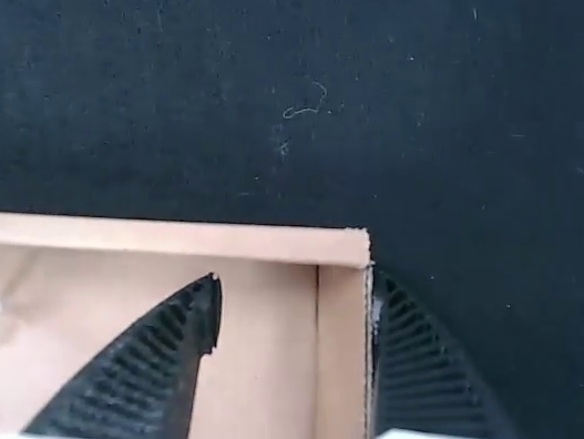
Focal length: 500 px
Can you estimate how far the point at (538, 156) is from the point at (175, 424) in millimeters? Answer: The distance is about 146 millimeters.
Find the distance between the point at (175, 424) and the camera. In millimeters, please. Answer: 93 millimeters.
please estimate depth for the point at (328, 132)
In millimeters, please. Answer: Close to 167 millimeters.
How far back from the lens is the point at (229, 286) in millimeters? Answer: The camera is 161 millimeters from the point at (229, 286).
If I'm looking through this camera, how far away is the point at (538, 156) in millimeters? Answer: About 175 millimeters.
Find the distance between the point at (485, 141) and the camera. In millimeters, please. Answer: It's 174 millimeters away.
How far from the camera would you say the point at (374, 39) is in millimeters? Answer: About 171 millimeters from the camera.
